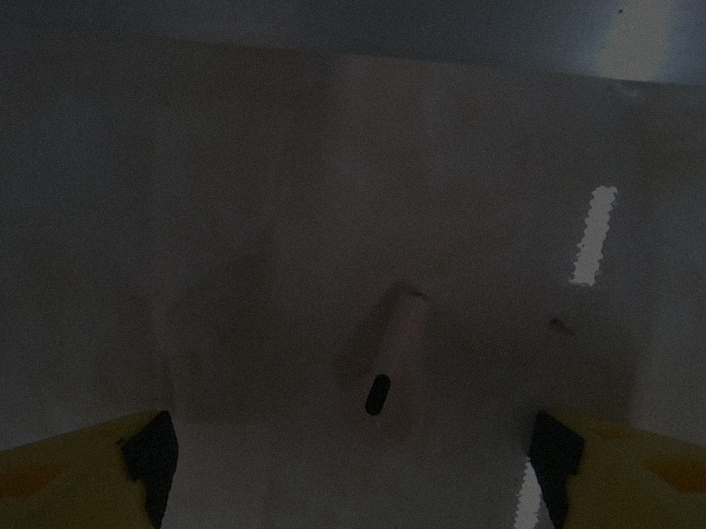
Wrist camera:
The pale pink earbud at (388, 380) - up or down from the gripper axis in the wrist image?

Up.

